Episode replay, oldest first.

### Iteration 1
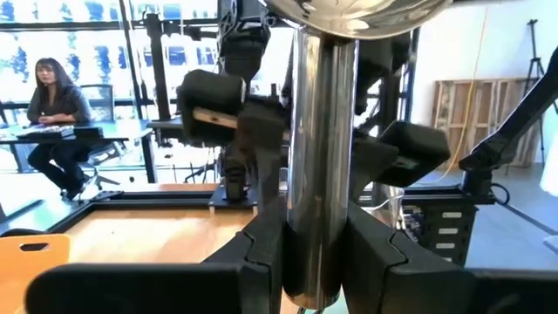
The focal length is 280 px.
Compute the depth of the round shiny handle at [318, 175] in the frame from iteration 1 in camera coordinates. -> About 8.1 cm from the camera.
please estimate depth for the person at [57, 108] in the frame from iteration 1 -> About 240.6 cm from the camera.

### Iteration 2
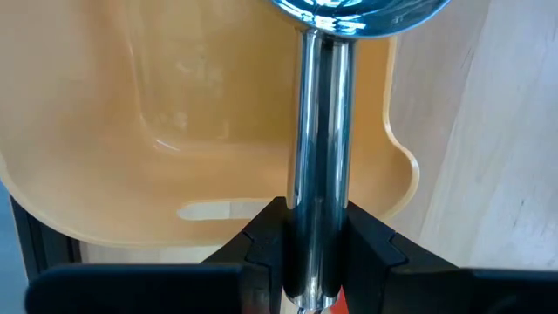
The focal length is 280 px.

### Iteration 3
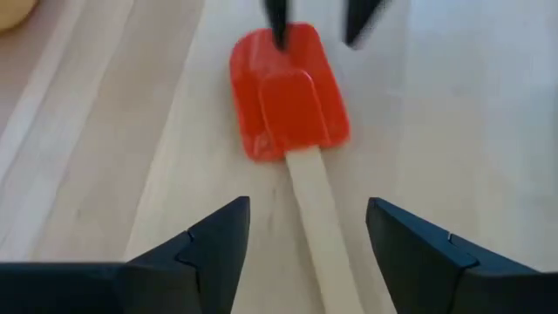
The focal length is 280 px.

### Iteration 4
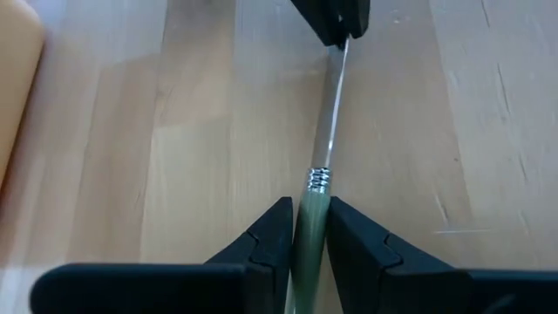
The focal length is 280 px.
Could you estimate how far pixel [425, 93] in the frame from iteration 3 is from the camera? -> Around 17.9 cm.
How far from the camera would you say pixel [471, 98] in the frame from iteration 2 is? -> I'd say 18.2 cm.
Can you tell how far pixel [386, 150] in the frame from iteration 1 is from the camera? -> Roughly 19.7 cm from the viewpoint.
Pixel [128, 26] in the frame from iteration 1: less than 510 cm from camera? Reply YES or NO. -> YES
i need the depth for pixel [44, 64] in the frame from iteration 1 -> Maybe 233.3 cm.
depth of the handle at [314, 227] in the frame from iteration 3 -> Around 15.6 cm.
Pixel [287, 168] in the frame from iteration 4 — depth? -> 11.7 cm.
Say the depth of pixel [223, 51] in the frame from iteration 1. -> Roughly 50.5 cm from the viewpoint.
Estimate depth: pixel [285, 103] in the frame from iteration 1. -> 19.0 cm or so.
